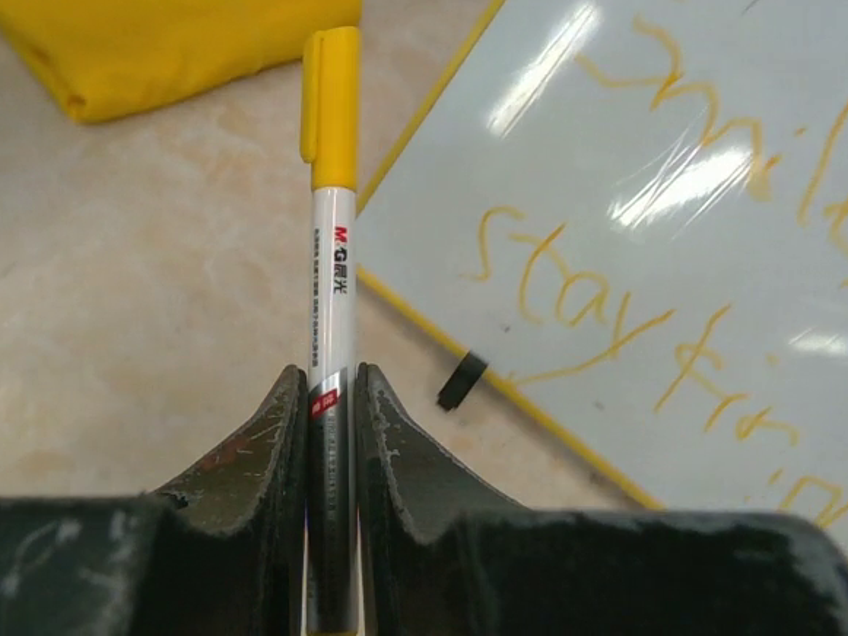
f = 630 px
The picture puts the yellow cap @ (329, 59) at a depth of 14.5 centimetres.
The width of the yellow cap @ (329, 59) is 1.3 centimetres.
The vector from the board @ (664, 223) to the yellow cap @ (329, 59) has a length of 23.2 centimetres.
